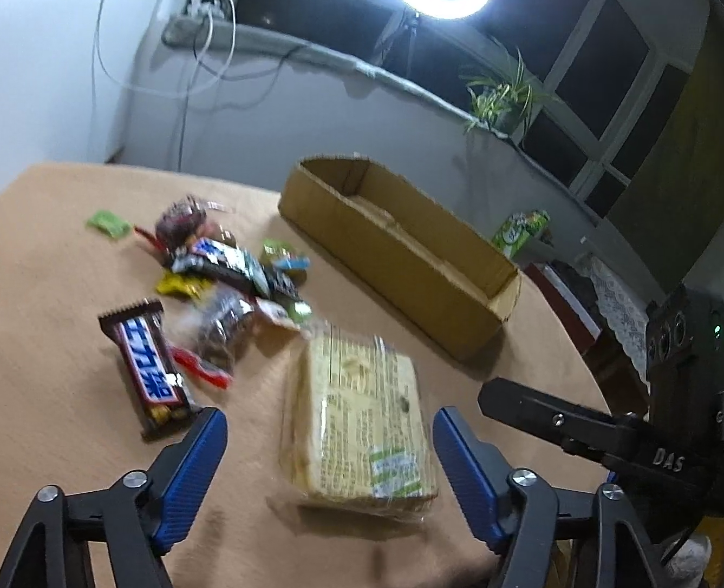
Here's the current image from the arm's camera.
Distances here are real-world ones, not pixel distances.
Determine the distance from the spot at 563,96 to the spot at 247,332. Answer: 210.2 centimetres
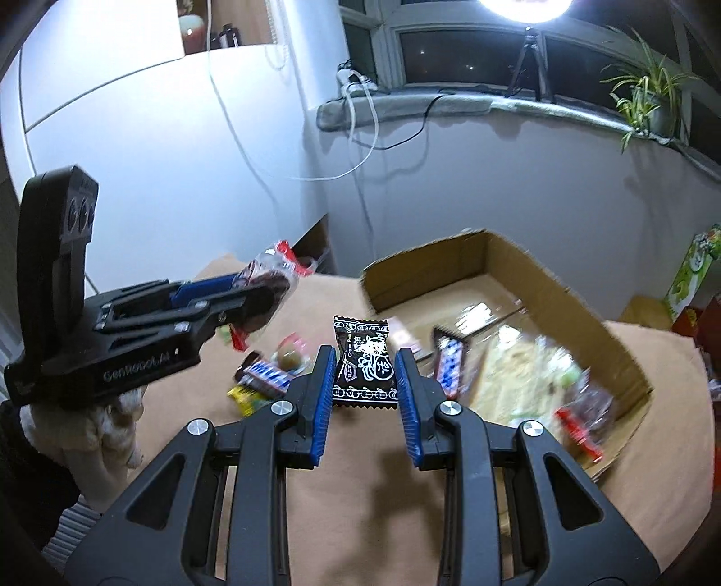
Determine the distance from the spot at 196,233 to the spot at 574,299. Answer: 55.2 centimetres
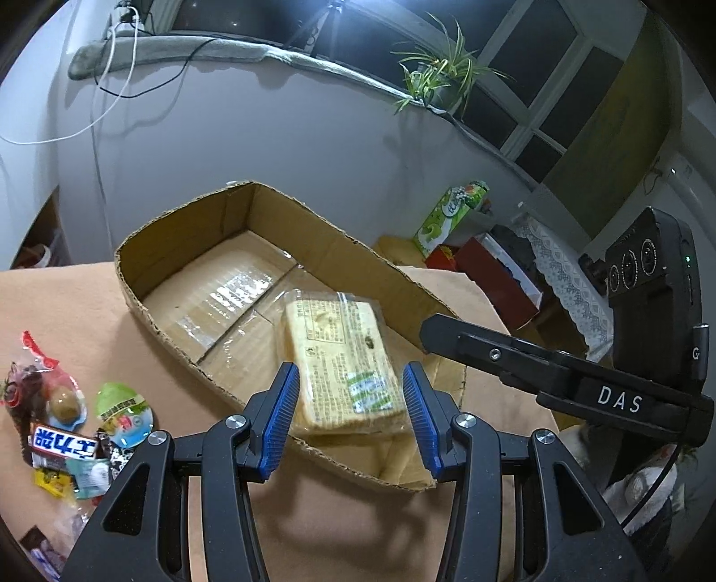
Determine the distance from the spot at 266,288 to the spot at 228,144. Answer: 43.1 centimetres
